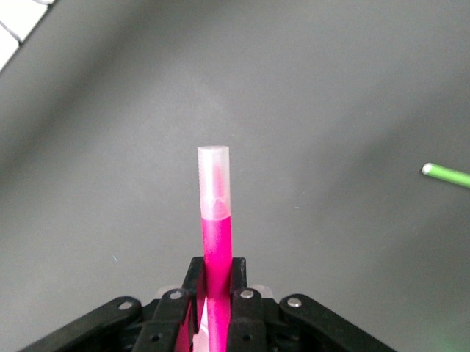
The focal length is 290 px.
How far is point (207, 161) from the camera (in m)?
0.14
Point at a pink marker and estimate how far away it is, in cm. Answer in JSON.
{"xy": [213, 158], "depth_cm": 13.6}
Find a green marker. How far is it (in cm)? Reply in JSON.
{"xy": [433, 170], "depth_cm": 43.8}
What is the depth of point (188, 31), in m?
0.44
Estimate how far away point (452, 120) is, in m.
0.43
